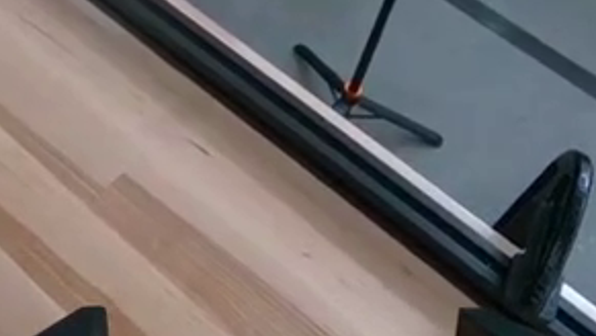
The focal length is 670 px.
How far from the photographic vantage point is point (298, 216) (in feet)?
1.12

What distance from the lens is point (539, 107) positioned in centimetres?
172.8

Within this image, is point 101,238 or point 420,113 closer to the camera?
point 101,238

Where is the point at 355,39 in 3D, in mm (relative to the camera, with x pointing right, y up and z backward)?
(140, 321, -1741)

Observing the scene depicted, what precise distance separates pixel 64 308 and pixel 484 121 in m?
1.49

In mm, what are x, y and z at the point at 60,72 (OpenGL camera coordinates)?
(-132, 53, -363)

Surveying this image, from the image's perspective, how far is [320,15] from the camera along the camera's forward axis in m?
1.77

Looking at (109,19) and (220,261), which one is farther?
(109,19)

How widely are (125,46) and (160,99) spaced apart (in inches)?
1.72

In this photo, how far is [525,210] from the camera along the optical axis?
0.37m

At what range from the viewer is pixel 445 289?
0.34 m

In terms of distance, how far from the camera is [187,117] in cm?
36.4

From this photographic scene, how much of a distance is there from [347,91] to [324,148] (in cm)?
118.0

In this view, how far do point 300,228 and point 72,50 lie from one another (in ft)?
0.55

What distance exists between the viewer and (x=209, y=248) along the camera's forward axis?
32.2cm

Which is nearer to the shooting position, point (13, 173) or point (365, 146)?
point (13, 173)

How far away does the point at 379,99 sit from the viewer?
5.358 feet

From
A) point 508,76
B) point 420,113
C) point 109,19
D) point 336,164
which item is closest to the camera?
point 336,164

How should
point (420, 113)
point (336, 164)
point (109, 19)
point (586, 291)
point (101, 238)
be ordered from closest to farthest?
1. point (101, 238)
2. point (336, 164)
3. point (109, 19)
4. point (586, 291)
5. point (420, 113)

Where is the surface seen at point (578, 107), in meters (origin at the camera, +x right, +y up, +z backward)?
(0.697, 0.147, -1.758)

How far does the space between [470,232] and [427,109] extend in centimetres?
133.2

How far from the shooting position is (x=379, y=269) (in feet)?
1.10

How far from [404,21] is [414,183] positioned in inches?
60.07
